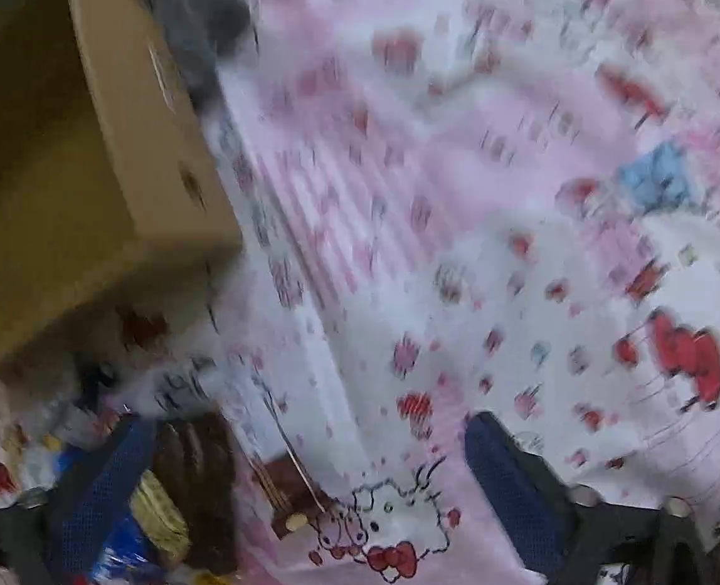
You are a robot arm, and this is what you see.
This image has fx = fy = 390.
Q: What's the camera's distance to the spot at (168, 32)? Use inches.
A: 7.9in.
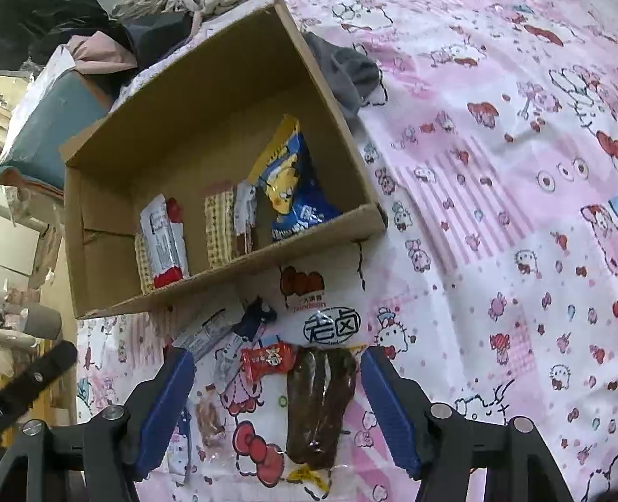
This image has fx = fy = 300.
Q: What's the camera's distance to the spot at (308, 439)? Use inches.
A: 7.0in.
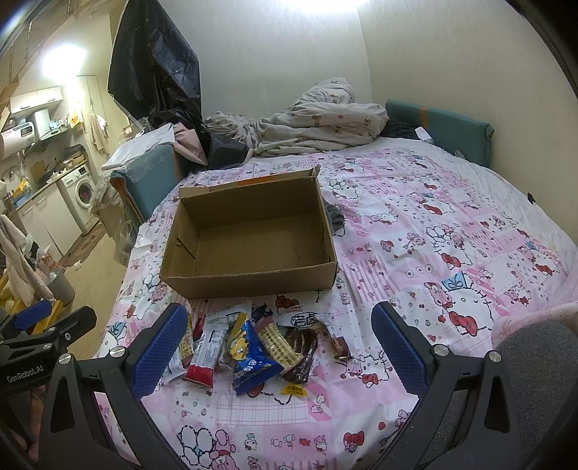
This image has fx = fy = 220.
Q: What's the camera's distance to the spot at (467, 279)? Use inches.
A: 11.2in.
